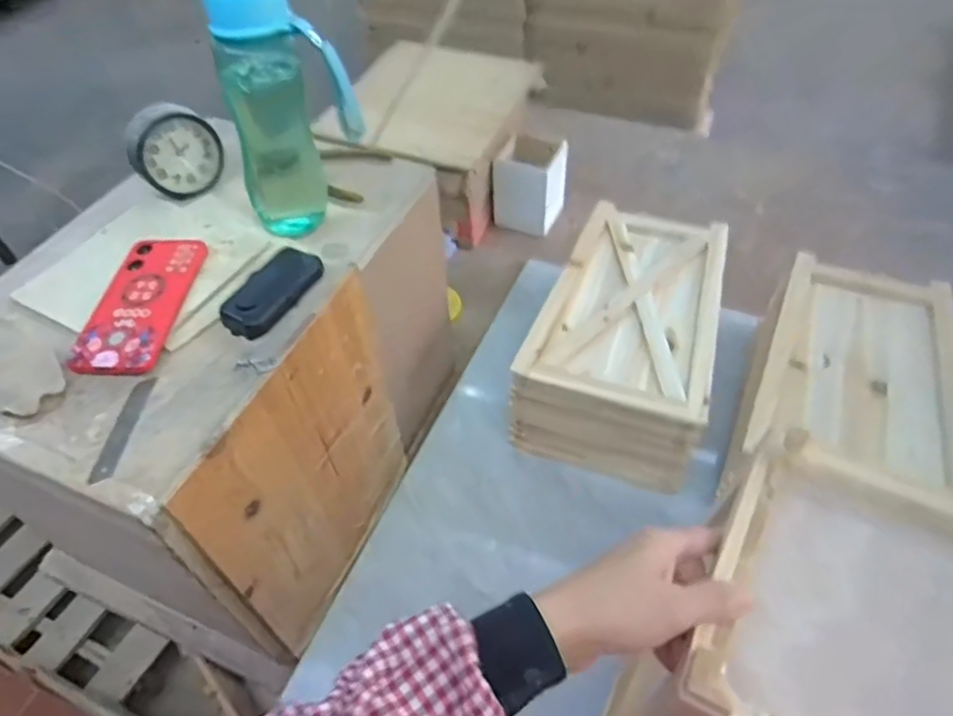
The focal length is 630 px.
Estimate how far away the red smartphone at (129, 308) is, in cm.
59.9
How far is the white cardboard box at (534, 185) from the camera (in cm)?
120.9
